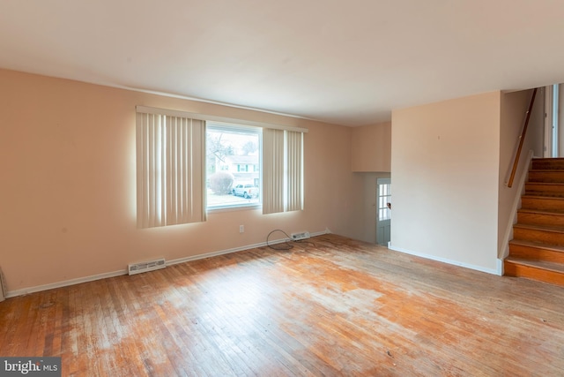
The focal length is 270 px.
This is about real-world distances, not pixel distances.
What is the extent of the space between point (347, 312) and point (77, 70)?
369 cm

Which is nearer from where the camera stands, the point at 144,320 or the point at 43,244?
the point at 144,320

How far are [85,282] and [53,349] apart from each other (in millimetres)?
1412

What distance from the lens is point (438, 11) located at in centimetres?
180

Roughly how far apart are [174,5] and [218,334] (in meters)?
2.43

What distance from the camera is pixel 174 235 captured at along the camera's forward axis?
155 inches

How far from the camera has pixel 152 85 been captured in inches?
131

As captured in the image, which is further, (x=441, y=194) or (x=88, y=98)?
(x=441, y=194)

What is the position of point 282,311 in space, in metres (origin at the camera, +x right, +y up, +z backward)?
(0.00, -1.18, -2.61)

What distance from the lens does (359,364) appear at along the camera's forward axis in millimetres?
1880

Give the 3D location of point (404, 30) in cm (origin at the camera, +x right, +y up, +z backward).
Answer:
(92, 118, -203)

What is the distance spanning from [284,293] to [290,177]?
8.38 ft

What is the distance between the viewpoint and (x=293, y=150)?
5.15 m

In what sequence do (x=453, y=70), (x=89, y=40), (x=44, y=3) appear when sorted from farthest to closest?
(x=453, y=70)
(x=89, y=40)
(x=44, y=3)

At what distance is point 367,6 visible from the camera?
1.75 metres

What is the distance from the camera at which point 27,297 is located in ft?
9.36

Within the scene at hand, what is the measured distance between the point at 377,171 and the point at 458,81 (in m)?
2.89

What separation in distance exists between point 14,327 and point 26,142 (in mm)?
1844

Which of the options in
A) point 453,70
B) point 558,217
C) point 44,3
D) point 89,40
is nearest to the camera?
point 44,3

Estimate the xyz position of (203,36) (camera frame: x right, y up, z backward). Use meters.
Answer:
(-0.62, 1.20, -2.14)

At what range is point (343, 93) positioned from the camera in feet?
11.9

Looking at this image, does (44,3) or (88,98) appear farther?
(88,98)

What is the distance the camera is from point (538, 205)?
3.96 m
